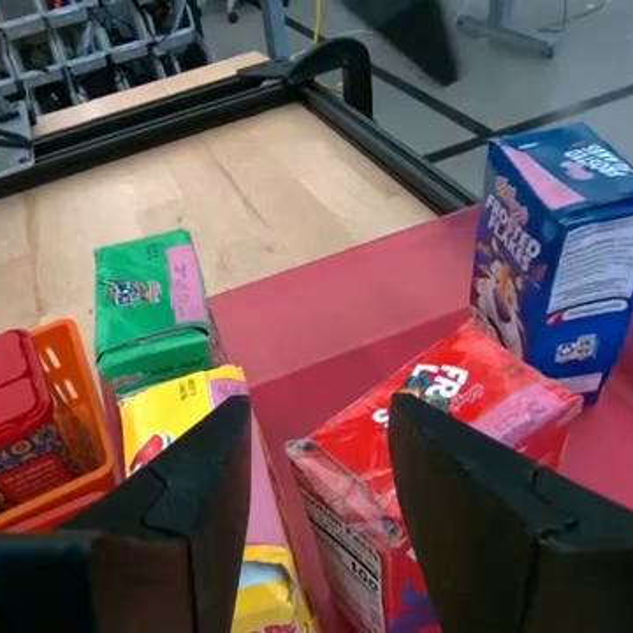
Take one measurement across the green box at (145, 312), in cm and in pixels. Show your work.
Real span ~ 4.1 cm
Edge pixels: (96, 325), (205, 298)
Apparent span = sqrt((205 - 96)**2 + (325 - 298)**2) = 112 px
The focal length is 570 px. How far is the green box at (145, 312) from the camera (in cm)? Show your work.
Distance = focal length * real span / apparent span = 570 * 4.1 / 112 = 20.9 cm
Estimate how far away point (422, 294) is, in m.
0.34
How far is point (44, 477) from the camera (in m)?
0.25
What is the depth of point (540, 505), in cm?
6.4
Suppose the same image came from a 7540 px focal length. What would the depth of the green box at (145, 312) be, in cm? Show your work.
Distance = focal length * real span / apparent span = 7540 * 4.1 / 112 = 276.0 cm
